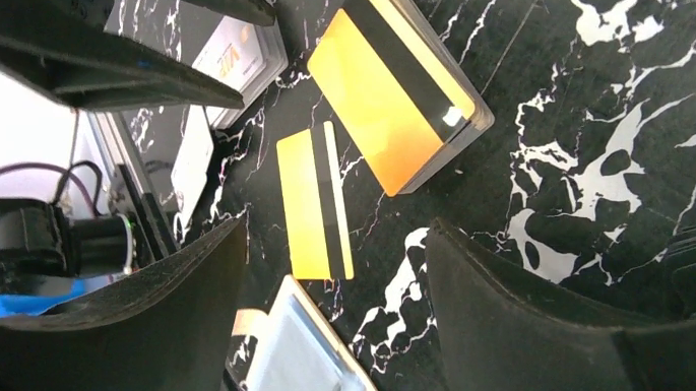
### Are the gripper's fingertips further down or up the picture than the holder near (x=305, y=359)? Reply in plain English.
The gripper's fingertips are further up in the picture.

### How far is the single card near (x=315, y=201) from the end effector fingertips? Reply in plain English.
10.4 cm from the fingertips.

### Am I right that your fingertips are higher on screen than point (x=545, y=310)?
Yes.

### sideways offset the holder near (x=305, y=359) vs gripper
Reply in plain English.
1.8 cm to the left to line up with the holder near (x=305, y=359).

